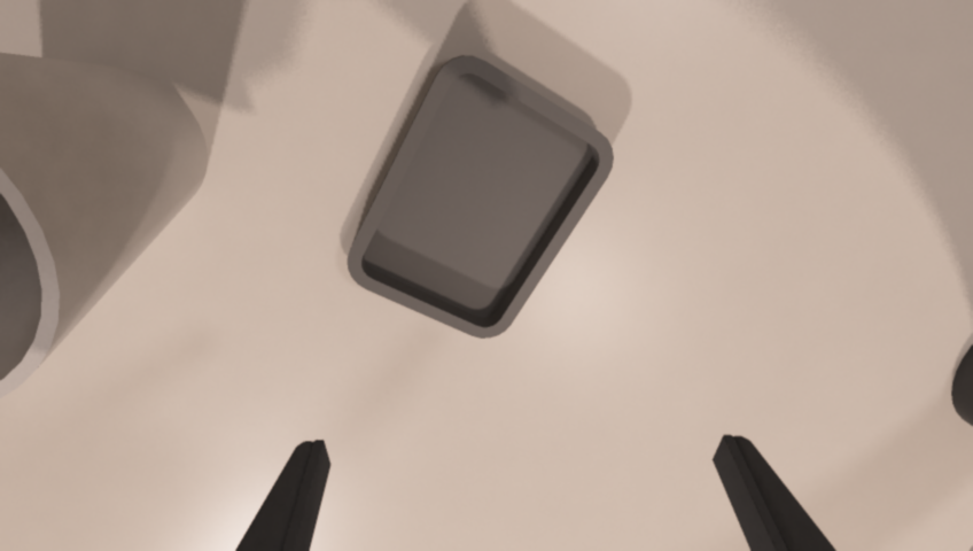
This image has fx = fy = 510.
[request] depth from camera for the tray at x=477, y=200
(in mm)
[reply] 203 millimeters
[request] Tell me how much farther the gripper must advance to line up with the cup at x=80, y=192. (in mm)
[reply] 33 millimeters
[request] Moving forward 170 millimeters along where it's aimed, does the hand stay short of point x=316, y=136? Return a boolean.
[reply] false
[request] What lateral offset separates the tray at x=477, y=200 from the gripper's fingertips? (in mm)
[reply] left by 9 millimeters
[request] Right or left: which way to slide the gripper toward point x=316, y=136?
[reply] left
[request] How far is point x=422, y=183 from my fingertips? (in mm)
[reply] 120 millimeters
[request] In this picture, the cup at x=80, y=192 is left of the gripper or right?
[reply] left
